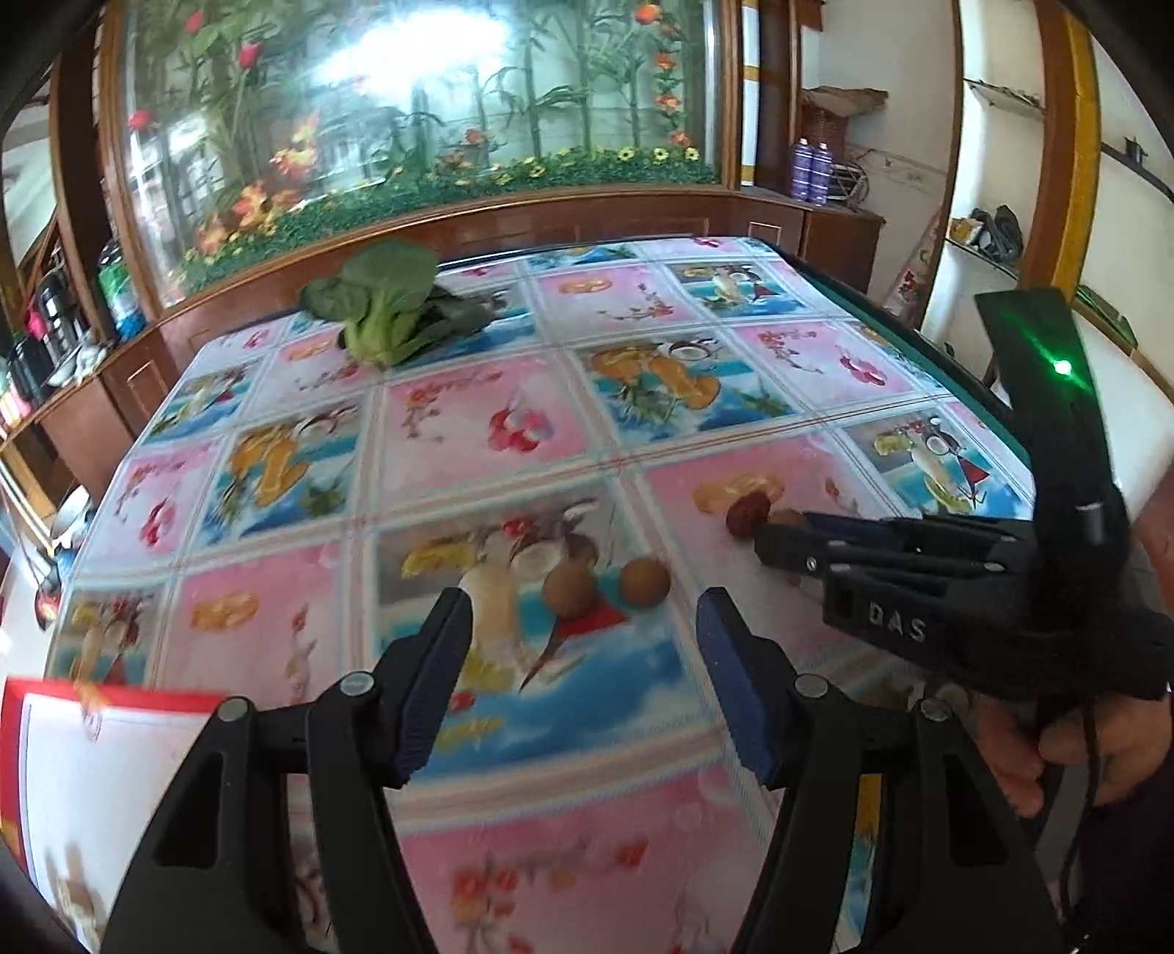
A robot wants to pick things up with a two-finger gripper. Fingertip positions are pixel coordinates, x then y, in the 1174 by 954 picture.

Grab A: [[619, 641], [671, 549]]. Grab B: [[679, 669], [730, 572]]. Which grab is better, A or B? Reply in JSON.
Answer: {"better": "A", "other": "misses"}

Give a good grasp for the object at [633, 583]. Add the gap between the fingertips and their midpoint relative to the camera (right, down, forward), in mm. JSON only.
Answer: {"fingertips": [[638, 658], [646, 534]], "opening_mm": 60, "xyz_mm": [25, 44, 180]}

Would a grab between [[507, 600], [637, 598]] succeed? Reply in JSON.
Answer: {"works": false, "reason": "blocked"}

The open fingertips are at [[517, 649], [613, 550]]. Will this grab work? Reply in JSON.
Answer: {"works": true}

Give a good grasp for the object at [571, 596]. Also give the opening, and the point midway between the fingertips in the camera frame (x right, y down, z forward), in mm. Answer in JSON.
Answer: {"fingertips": [[536, 582], [606, 618]], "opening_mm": 33, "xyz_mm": [-4, 47, 178]}

